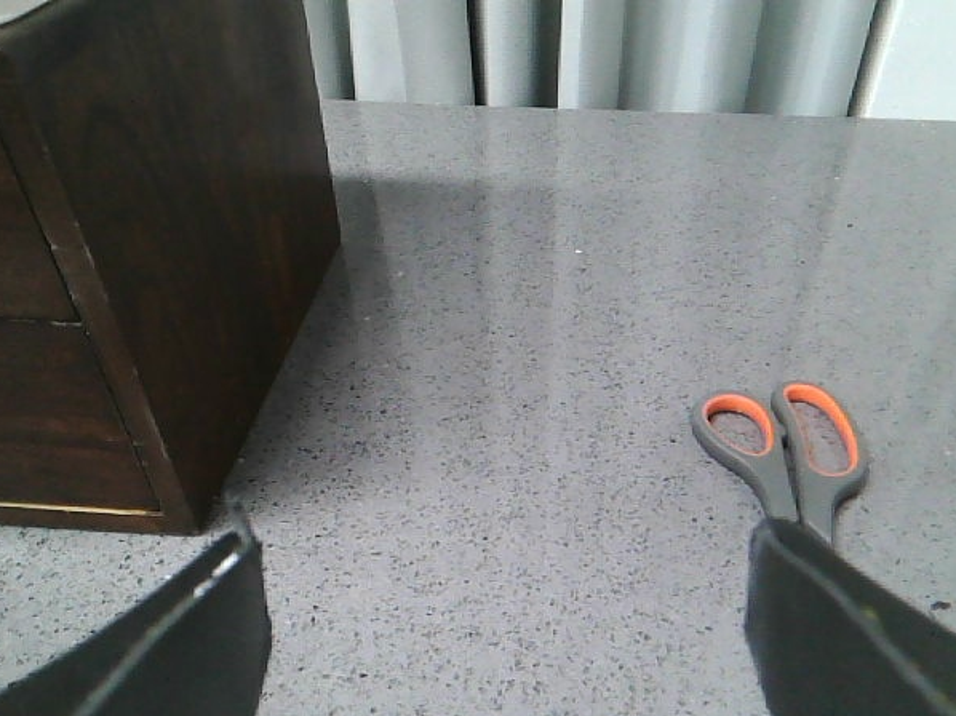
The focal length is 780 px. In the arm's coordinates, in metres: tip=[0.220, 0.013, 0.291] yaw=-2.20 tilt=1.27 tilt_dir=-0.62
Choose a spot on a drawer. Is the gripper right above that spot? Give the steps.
Drawer: at (63, 454)
Going straight down, the gripper lands: below the picture
Error right in the picture ≈ -0.177 m
Error up in the picture ≈ 0.155 m
Picture right, in the arm's axes = (cos(yaw), sin(yaw)) = (cos(-2.20), sin(-2.20)) = (-0.589, -0.808)
Picture up, in the arm's axes = (-sin(yaw), cos(yaw)) = (0.808, -0.589)
Move = error right · picture right + error up · picture up = -0.177 · (-0.589, -0.808) + 0.155 · (0.808, -0.589) = (0.229, 0.052) m
Target = tip + move = (0.220, 0.013) + (0.229, 0.052) = (0.449, 0.065) m
Length of the move = √(0.229² + 0.052²) = 0.235 m
Lined up (within 0.02 m)? 0.235 ≥ 0.02, so no
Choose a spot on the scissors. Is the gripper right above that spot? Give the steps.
Scissors: at (806, 499)
Going straight down, the gripper lands: below the picture
Error right in the picture ≈ 0.127 m
Error up in the picture ≈ 0.160 m
Picture right, in the arm's axes = (cos(yaw), sin(yaw)) = (cos(-2.20), sin(-2.20)) = (-0.589, -0.808)
Picture up, in the arm's axes = (-sin(yaw), cos(yaw)) = (0.808, -0.589)
Move = error right · picture right + error up · picture up = 0.127 · (-0.589, -0.808) + 0.160 · (0.808, -0.589) = (0.054, -0.197) m
Target = tip + move = (0.220, 0.013) + (0.054, -0.197) = (0.274, -0.184) m
Length of the move = √(0.054² + (-0.197)²) = 0.204 m
Lined up (within 0.02 m)? 0.204 ≥ 0.02, so no
